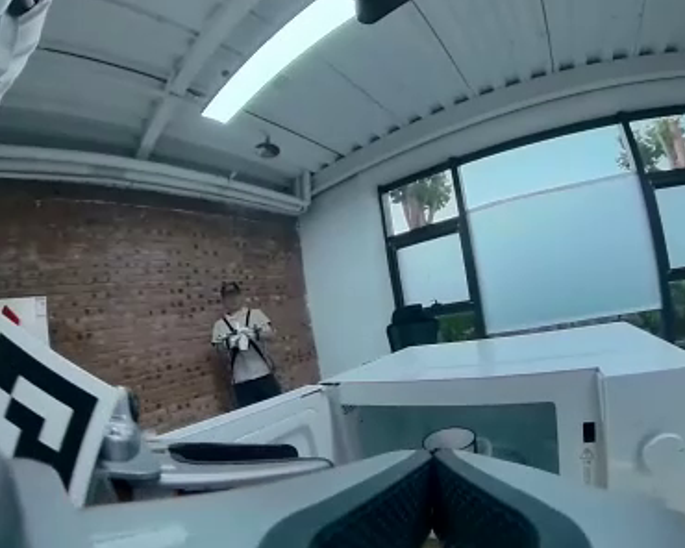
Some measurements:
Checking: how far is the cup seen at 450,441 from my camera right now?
Approx. 31.6 cm
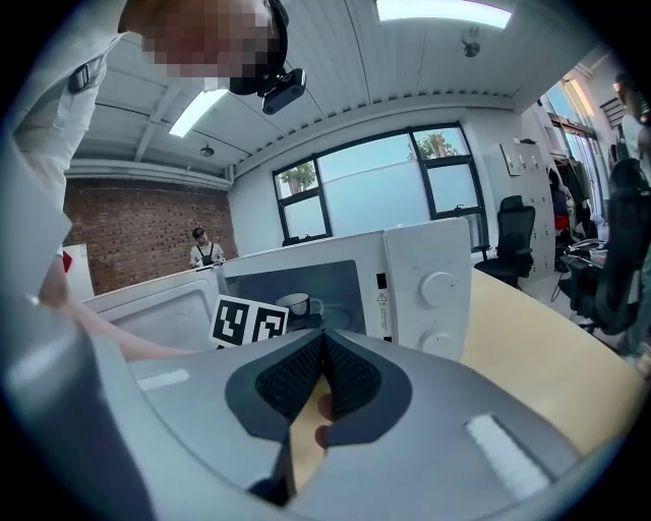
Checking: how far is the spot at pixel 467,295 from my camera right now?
Approx. 14.2 cm
